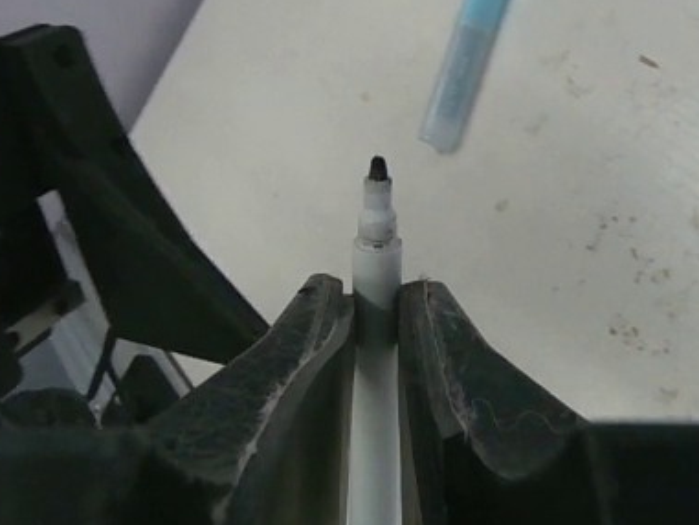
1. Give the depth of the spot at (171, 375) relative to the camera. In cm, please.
60
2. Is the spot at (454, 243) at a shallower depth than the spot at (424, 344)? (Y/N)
N
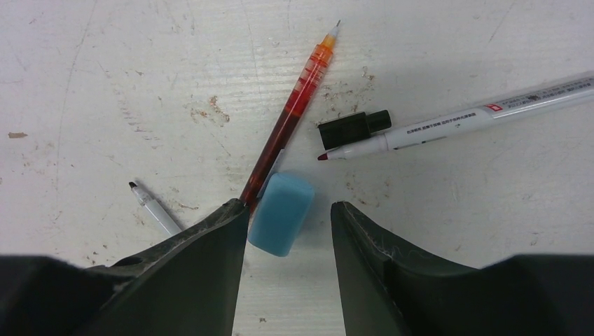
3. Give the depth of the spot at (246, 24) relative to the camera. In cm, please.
15
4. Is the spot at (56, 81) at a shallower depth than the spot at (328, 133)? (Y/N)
N
